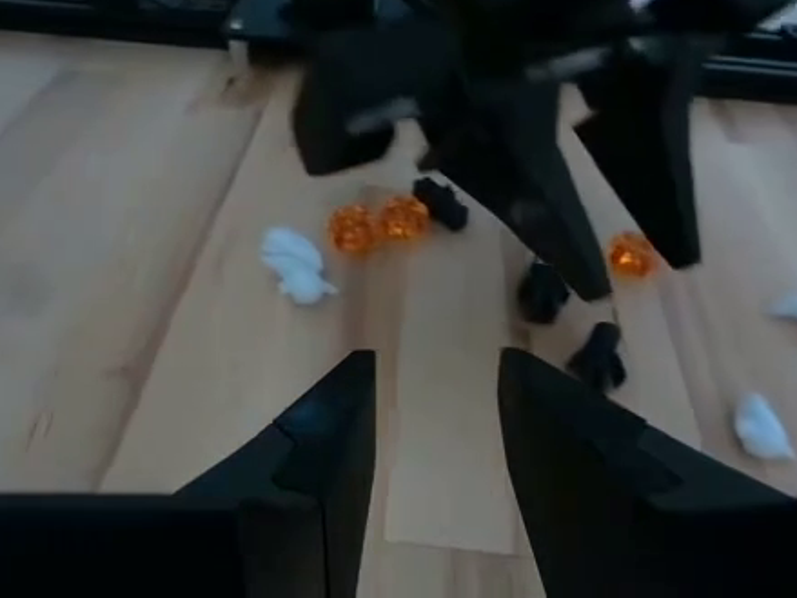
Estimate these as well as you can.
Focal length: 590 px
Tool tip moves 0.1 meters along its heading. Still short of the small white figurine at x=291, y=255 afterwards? yep
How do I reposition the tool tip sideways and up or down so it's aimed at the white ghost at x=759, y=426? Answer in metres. right 0.126 meters, then down 0.069 meters
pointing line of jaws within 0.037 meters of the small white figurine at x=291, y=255 nope
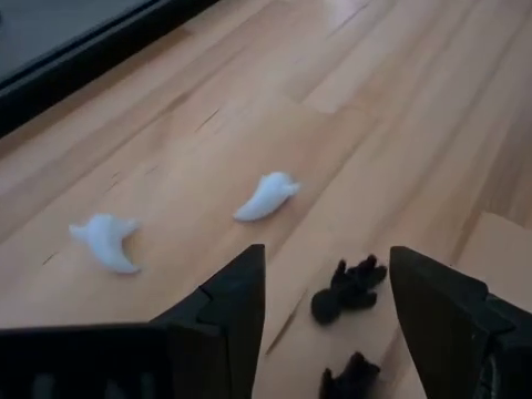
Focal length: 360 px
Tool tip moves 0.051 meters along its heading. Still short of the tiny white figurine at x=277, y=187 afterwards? yep
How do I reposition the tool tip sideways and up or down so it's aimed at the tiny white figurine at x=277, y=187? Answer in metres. left 0.026 meters, then up 0.003 meters
